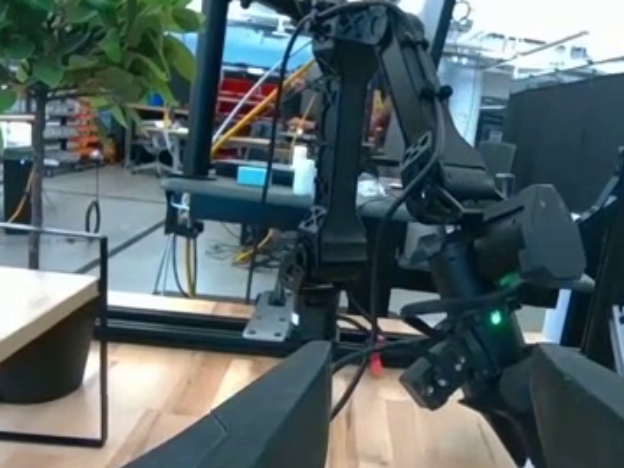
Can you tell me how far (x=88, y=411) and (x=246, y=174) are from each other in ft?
2.05

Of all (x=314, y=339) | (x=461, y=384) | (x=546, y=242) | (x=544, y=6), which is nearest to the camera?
(x=546, y=242)

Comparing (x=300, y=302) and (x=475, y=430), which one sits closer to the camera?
(x=475, y=430)

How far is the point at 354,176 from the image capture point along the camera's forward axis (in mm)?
653

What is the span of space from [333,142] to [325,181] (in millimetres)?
44

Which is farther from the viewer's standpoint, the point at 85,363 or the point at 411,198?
the point at 85,363

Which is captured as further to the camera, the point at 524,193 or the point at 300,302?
the point at 300,302

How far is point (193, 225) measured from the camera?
1.09m

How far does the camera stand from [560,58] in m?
4.44

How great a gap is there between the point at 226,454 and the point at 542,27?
5.02 m

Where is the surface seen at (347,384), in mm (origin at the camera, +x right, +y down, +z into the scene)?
(41, 168, 624)

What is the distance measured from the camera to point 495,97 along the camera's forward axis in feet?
14.96

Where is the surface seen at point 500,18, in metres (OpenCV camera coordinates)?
(1.505, -1.719, 4.460)

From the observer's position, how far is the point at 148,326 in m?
0.71

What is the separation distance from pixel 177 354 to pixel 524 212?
0.43 meters

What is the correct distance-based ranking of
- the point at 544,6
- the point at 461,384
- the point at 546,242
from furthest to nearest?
the point at 544,6, the point at 461,384, the point at 546,242

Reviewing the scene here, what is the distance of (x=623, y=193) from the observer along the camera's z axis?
0.63 meters

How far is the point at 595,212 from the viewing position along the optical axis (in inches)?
25.33

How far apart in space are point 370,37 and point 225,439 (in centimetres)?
55.2

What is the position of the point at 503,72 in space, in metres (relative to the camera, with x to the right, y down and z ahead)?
(1.561, -1.310, 4.525)

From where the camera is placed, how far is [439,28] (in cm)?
87.1

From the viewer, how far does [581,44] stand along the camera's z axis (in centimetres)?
438.2

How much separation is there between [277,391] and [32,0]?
0.42 metres
